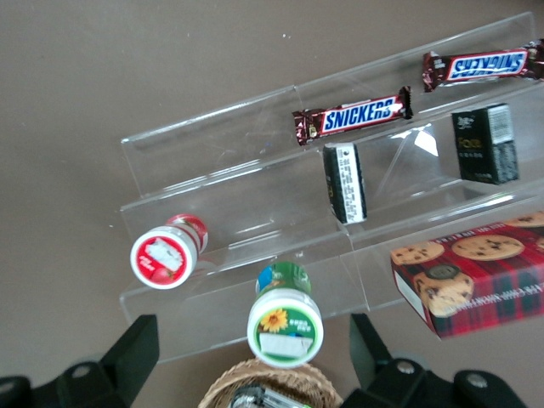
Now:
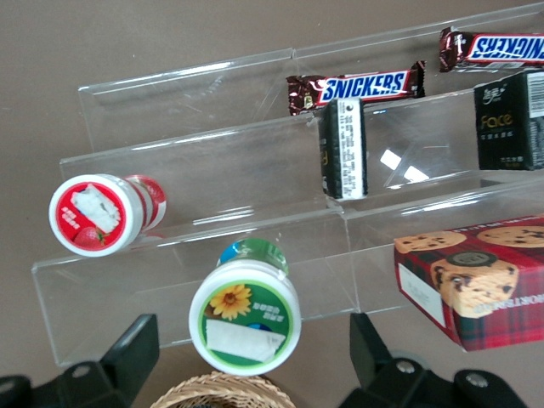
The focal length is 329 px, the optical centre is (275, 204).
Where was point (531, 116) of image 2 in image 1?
[494, 142]
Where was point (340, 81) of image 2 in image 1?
[338, 112]
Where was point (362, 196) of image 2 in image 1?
[362, 219]
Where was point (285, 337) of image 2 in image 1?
[313, 340]
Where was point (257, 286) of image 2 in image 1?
[290, 309]
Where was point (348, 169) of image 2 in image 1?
[349, 200]
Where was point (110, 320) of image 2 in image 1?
[180, 331]
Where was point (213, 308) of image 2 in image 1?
[263, 325]
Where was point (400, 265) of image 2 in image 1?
[396, 272]
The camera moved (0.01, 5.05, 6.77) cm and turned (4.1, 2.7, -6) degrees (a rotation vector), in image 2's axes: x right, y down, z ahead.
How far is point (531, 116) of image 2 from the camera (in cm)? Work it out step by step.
Same point in image 1: (494, 142)
Lens distortion: small
Without the rotation = (494, 142) rotated by (-4.1, -2.7, 6) degrees = (474, 189)
Parallax in y = 189 − 116 = 73 px
Pixels from centre = 189 − 204 = -15 px
Depth = (focal length × move down − pixels from centre × move ahead) ÷ parallax = (329 × 5.05 − (-15) × 6.77) ÷ 73 = (1661.45 − (-101.55)) ÷ 73 = 1763 ÷ 73 = 24.2 cm
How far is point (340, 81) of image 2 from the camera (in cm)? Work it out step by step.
Same point in image 1: (338, 112)
Lens distortion: small
Without the rotation = (338, 112) rotated by (-4.1, -2.7, 6) degrees = (329, 144)
Parallax in y = 144 − 81 = 63 px
Pixels from centre = 144 − 204 = -60 px
Depth = (focal length × move down − pixels from centre × move ahead) ÷ parallax = (329 × 5.05 − (-60) × 6.77) ÷ 63 = (1661.45 − (-406.2)) ÷ 63 = 2067.65 ÷ 63 = 32.8 cm
